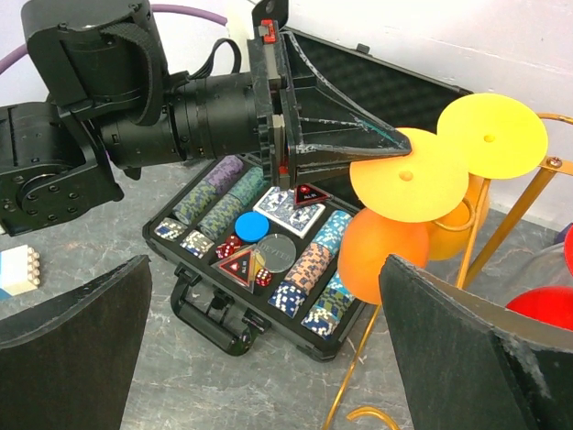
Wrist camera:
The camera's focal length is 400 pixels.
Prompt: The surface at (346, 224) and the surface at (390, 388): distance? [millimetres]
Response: approx 224 millimetres

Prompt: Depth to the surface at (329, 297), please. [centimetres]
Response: 51.5 centimetres from the camera.

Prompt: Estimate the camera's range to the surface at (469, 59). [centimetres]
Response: Approximately 54.5 centimetres.

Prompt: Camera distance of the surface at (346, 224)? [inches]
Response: Around 22.6 inches.

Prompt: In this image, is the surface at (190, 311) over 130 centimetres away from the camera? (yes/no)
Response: no

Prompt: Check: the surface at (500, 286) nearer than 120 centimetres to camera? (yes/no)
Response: yes

